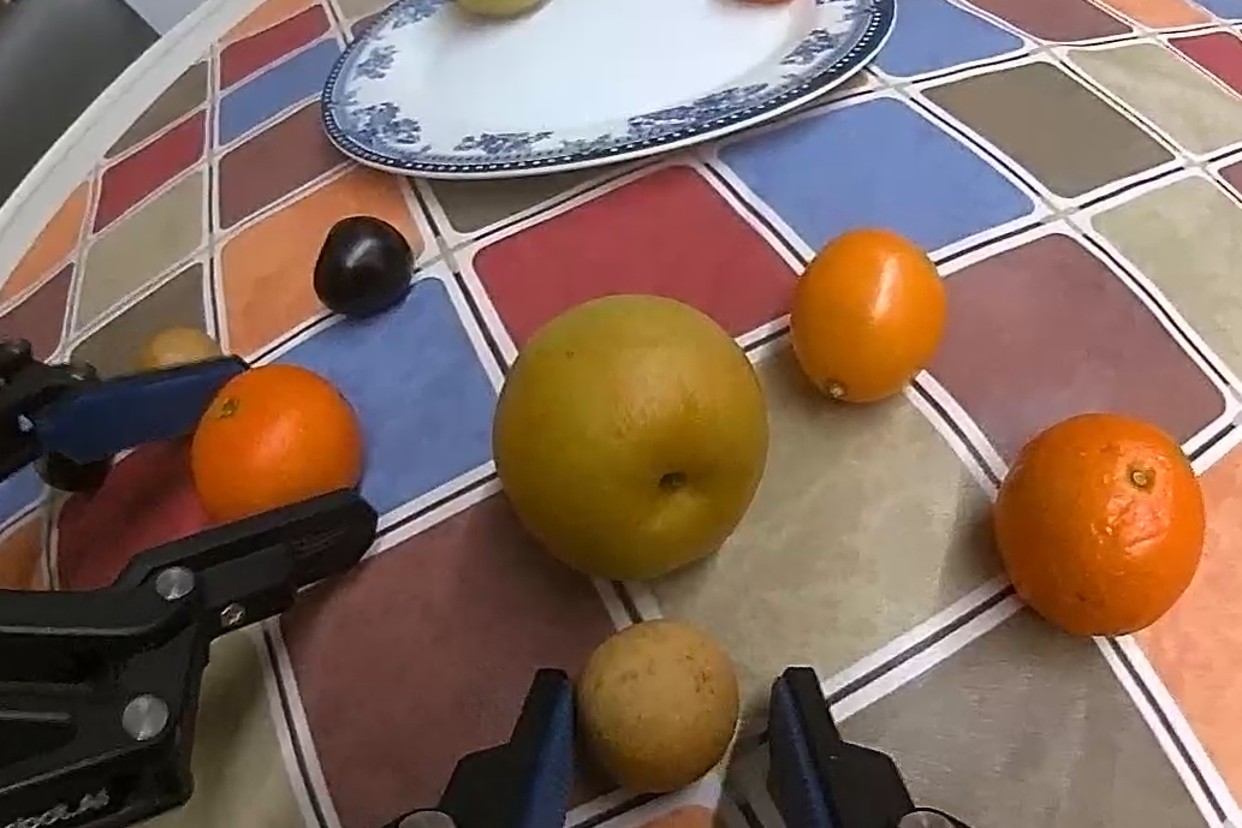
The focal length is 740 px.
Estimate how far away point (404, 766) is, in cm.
12.9
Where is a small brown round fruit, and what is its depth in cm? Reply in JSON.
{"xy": [659, 702], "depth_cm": 10.8}
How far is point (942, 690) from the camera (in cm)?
12.5
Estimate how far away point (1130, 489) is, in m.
0.104
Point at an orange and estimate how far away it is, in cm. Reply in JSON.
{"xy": [1099, 506], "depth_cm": 10.6}
